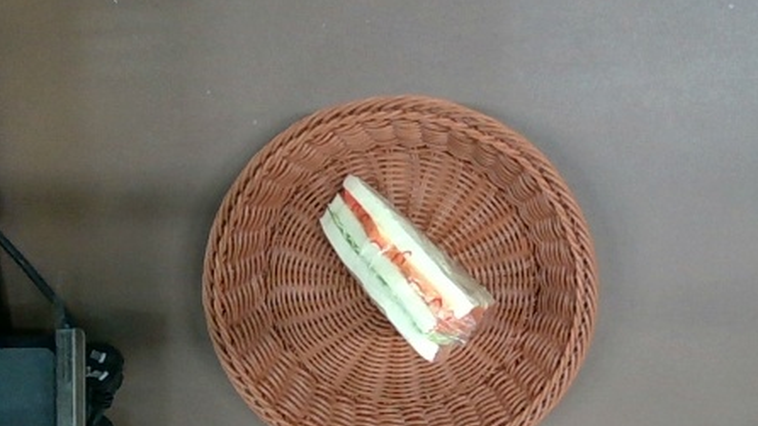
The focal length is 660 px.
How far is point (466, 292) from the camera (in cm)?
42.9
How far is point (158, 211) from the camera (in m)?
0.535
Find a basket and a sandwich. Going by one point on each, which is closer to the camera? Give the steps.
Basket: at (269, 370), depth ~ 52.8 cm
Sandwich: at (401, 265), depth ~ 43.8 cm
Compare the depths: 43.8 < 52.8
Answer: sandwich
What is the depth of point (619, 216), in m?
0.529
